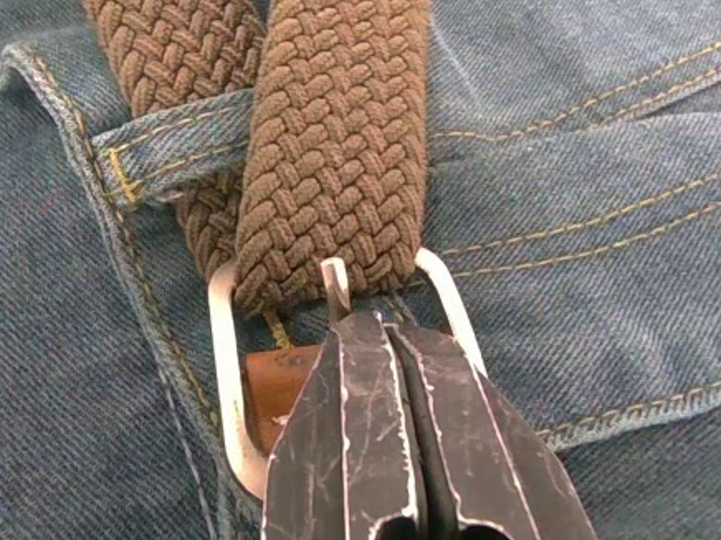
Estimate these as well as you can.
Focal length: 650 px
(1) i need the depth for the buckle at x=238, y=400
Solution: It's about 93 mm away.
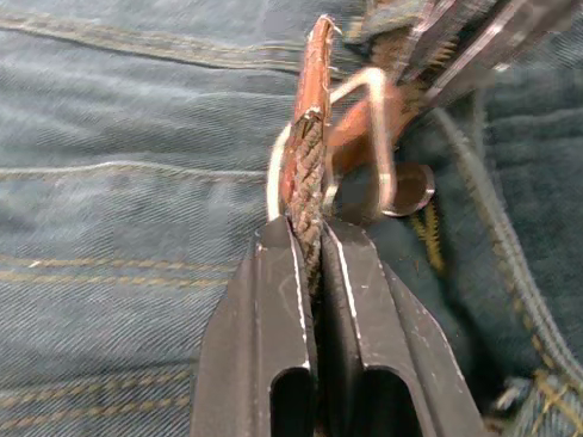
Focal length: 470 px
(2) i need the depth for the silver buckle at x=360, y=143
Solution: It's about 128 mm away.
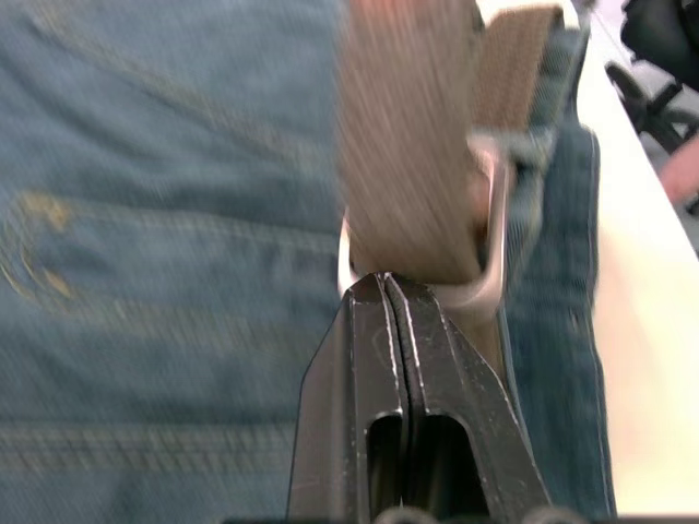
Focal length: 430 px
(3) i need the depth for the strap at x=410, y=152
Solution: It's about 82 mm away.
